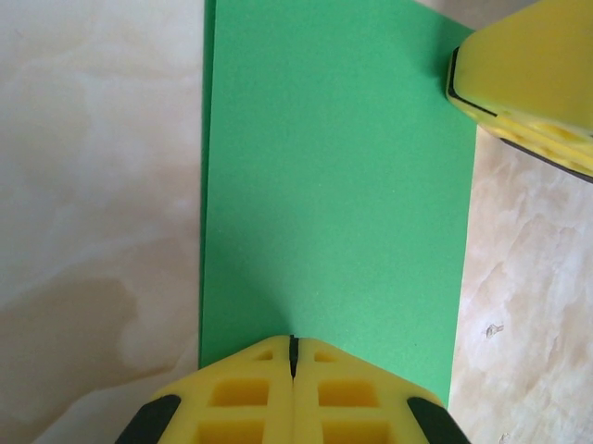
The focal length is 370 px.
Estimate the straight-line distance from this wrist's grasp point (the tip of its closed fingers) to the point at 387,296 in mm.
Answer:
37

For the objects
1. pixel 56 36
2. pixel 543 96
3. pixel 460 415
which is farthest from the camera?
pixel 460 415

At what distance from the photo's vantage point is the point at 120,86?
0.064 meters

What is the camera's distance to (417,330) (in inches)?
4.92

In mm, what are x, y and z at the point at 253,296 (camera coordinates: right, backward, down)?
(-9, -86, 17)

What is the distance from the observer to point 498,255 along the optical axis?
14.7cm

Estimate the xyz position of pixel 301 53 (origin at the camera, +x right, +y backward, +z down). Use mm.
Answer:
(3, -82, -39)

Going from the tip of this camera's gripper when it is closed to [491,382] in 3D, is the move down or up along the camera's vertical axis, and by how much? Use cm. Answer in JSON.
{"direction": "down", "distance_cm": 3.8}

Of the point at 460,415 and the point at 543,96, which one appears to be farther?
the point at 460,415

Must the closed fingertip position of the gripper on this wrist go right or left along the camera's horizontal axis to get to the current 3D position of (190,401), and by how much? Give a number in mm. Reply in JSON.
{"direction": "left", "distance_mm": 18}

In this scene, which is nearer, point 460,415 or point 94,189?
point 94,189

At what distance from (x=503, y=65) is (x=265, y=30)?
0.058m

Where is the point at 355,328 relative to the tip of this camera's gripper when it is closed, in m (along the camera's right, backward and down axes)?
(0.018, -0.014, -0.003)

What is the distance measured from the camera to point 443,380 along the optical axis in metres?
0.140

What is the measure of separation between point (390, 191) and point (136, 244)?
7.0cm

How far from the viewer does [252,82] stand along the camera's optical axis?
7.7 cm

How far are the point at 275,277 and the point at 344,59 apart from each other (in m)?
0.056

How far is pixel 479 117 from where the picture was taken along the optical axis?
0.359 feet

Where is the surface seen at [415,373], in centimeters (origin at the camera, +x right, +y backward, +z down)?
(4.5, -12.9, 5.3)

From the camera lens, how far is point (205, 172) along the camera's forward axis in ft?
0.247

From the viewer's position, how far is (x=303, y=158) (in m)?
0.088

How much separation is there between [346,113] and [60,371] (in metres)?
0.084

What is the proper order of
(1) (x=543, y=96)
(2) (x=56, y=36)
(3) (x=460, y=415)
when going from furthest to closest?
(3) (x=460, y=415) > (1) (x=543, y=96) > (2) (x=56, y=36)

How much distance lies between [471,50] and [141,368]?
11.0cm

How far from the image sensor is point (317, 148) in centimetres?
8.9
